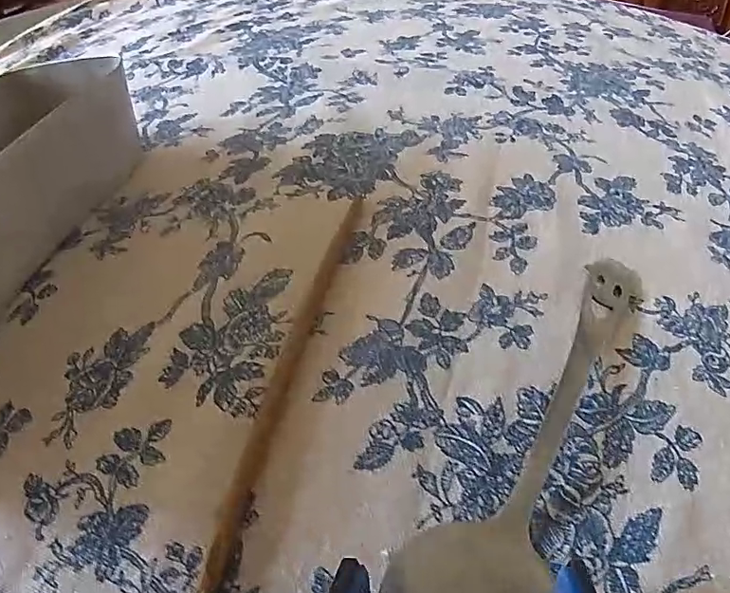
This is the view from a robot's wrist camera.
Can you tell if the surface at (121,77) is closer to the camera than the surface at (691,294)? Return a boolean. False
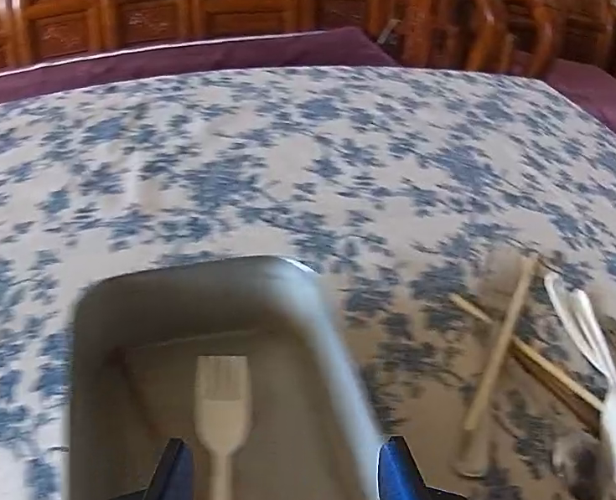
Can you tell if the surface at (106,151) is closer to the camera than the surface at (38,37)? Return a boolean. True
